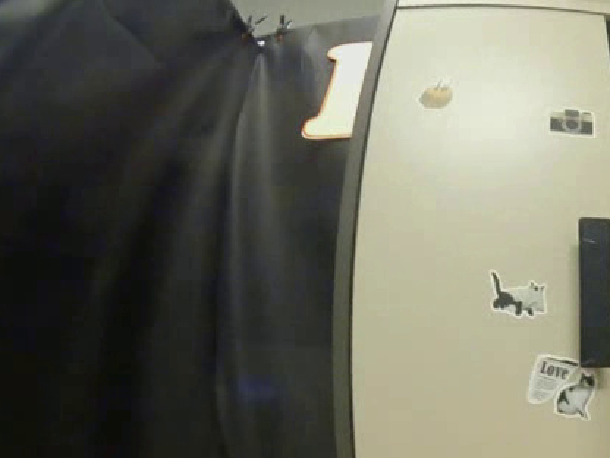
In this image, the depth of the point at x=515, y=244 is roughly 14.9 in.
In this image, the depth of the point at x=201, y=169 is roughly 36.5 in.
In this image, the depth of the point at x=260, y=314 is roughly 35.5 in.
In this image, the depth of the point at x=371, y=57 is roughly 19.5 in.
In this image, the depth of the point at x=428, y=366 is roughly 14.8 in.
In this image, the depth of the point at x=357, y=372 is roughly 15.6 in.
